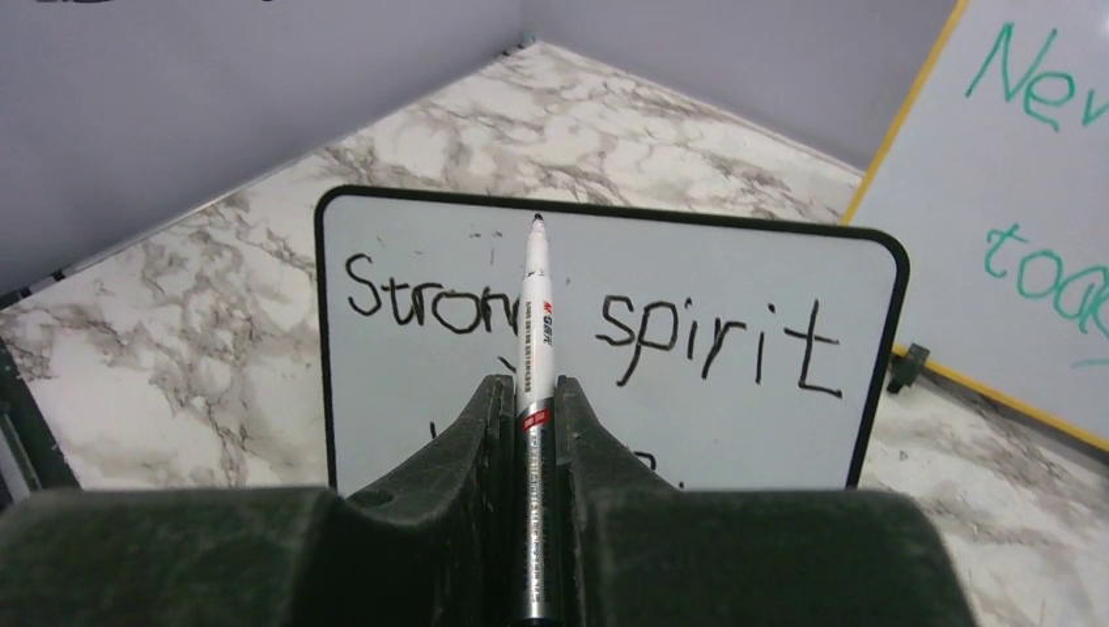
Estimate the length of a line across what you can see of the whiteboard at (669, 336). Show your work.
True size ~ 29.6 cm
Endpoints: (323, 340), (892, 334)
Size in the image = sqrt((892 - 323)**2 + (340 - 334)**2) = 569 px
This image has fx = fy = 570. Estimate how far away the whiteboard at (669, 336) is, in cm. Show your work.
Depth = focal length * true size / size in the image = 570 * 29.6 / 569 = 29.7 cm
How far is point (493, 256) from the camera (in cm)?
29.3
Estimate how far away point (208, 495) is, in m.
0.035
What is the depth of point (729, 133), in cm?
65.6
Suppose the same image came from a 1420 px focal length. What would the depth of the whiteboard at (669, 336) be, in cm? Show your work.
Depth = focal length * true size / size in the image = 1420 * 29.6 / 569 = 73.9 cm
